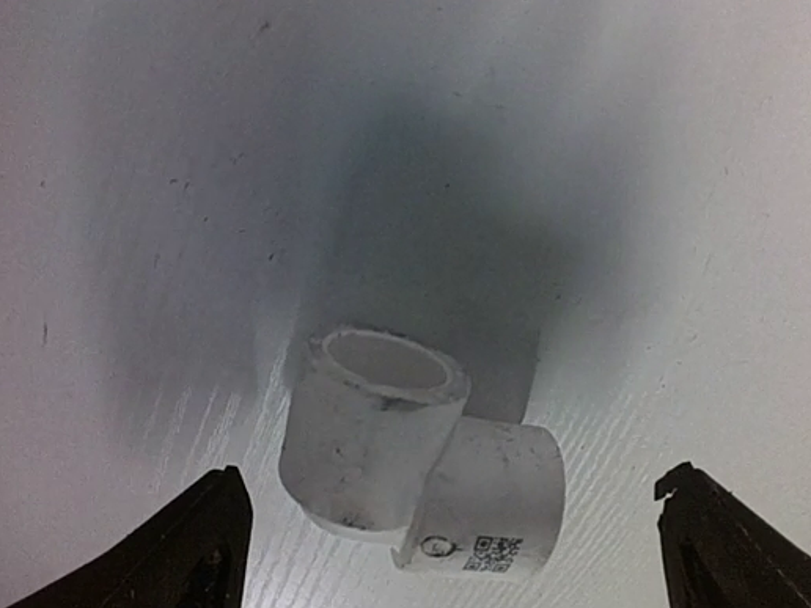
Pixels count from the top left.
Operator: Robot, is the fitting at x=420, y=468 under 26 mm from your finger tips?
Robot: Yes
